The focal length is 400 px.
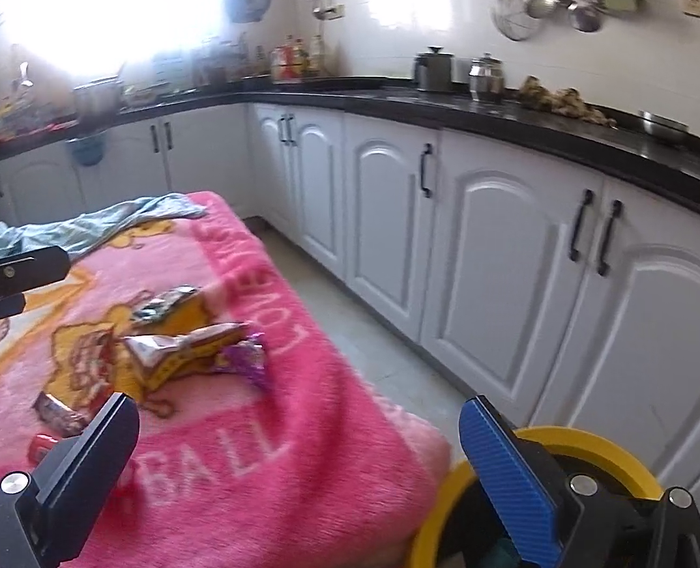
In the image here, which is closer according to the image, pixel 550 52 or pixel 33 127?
pixel 550 52

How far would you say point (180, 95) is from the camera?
1.745 m

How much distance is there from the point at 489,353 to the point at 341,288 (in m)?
0.770

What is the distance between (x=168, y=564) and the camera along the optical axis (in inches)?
7.30

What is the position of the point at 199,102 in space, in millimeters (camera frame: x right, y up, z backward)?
(-661, 834, -1590)

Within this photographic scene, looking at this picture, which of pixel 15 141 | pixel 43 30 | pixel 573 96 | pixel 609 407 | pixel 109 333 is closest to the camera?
pixel 109 333

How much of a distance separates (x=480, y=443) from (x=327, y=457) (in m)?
0.195

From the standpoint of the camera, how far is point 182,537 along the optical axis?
205 millimetres

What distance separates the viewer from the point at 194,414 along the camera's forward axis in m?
0.304

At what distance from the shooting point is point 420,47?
1.431 metres

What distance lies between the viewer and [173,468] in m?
0.254

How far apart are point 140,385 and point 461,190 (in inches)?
28.23

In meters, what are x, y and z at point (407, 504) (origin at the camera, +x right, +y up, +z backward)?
(0.044, -0.151, -0.244)

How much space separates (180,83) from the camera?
6.232 feet

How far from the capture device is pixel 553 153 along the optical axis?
59.3 cm

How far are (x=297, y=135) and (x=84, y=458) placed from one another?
1.456 meters

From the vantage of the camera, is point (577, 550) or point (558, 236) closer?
point (577, 550)

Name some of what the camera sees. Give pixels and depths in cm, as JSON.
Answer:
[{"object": "floor aisle", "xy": [368, 344], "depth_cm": 126.4}, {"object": "carton", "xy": [166, 360], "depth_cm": 33.4}]
